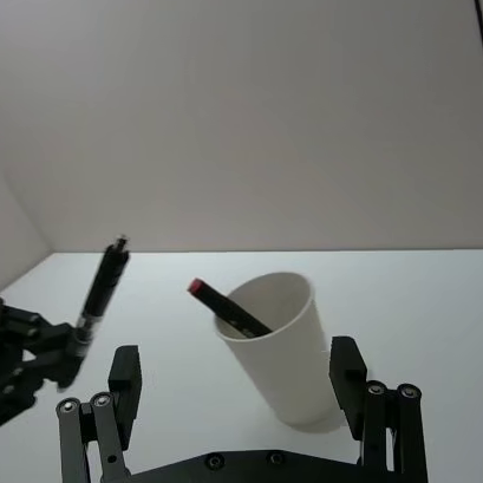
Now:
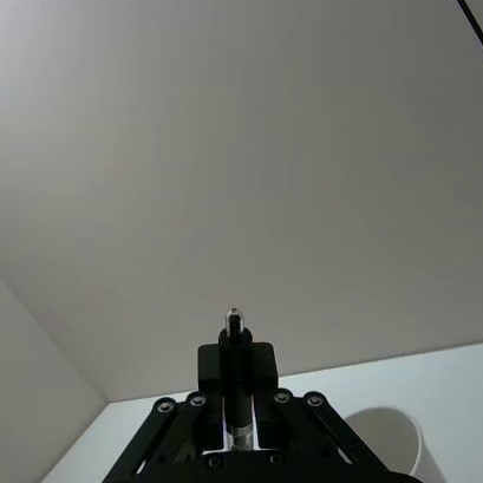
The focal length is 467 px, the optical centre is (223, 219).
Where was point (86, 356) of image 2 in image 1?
[38, 205]
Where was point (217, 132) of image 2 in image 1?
[201, 3]
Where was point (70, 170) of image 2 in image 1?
[47, 12]
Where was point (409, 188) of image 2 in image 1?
[365, 97]
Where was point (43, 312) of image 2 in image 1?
[0, 155]
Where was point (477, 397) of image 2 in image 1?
[373, 289]
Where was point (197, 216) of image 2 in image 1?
[167, 86]
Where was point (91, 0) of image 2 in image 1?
out of view
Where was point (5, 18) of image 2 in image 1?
out of view
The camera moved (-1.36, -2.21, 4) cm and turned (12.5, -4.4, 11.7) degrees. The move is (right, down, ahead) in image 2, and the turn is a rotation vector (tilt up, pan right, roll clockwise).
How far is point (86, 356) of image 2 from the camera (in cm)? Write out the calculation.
Same point in image 1: (38, 205)
Lens distortion: small
Corrected for the turn = (38, 205) rotated by (-12.5, 4.4, -11.7) degrees = (85, 341)
Shift in y = 341 − 356 = -15 px
Pixels from centre = 341 − 219 = 122 px
Depth = (focal length × move down − pixels from centre × move ahead) / shift = (467 × (-2.21) − 122 × 4) / (-15) = (-1032.07 − 488) / (-15) = -1520.07 / (-15) = 101.3 cm
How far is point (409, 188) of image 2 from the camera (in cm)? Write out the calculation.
Same point in image 1: (365, 97)
Lens distortion: small
Corrected for the turn = (365, 97) rotated by (-12.5, 4.4, -11.7) degrees = (381, 170)
Shift in x = 381 − 409 = -28 px
Pixels from centre = 381 − 223 = 158 px
Depth = (focal length × move right − pixels from centre × move ahead) / shift = (467 × (-1.36) − 158 × 4) / (-28) = (-635.12 − 632) / (-28) = -1267.12 / (-28) = 45.3 cm
